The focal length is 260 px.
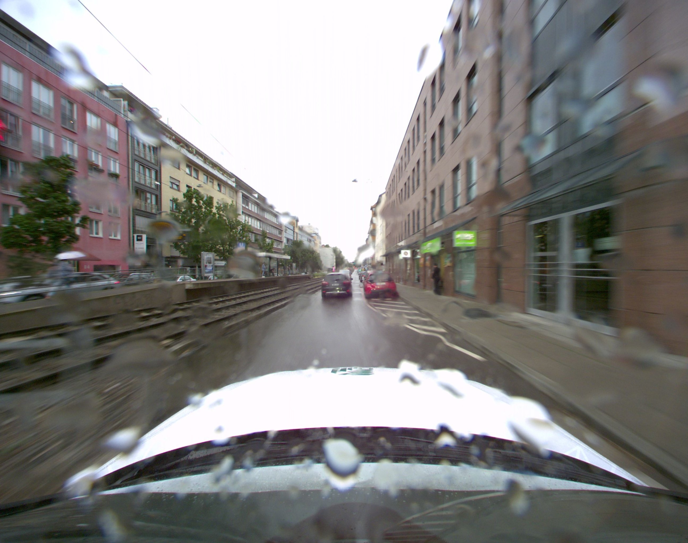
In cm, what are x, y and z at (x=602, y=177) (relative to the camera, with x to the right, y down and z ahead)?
(374, -135, 380)

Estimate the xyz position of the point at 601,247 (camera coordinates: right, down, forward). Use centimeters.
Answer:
(491, -44, 501)

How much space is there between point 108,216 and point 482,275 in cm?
3007

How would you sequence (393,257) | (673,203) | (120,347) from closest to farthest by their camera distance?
(673,203) → (120,347) → (393,257)

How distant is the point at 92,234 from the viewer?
21.8m

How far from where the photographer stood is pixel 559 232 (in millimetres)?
5923

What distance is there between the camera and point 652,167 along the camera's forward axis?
3.46 meters

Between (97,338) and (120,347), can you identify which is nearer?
(97,338)

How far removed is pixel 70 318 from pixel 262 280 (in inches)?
673

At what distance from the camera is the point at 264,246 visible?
51042 millimetres

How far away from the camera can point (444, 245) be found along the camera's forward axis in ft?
44.0

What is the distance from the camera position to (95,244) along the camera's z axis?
71.8 feet

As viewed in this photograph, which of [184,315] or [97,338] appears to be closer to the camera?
[97,338]

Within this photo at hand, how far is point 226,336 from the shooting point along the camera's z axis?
22.2 ft

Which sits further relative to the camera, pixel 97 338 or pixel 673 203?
pixel 673 203

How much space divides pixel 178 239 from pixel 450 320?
618 inches

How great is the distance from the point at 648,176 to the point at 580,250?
6.01 ft

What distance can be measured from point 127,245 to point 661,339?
33640 millimetres

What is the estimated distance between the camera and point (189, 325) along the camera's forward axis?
27.8ft

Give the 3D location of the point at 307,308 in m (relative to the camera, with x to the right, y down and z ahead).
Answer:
(-1.78, 1.64, 11.10)

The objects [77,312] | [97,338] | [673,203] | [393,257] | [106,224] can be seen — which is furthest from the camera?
[393,257]

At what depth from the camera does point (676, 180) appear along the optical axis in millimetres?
3855

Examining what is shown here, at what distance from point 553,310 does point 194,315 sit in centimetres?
1147
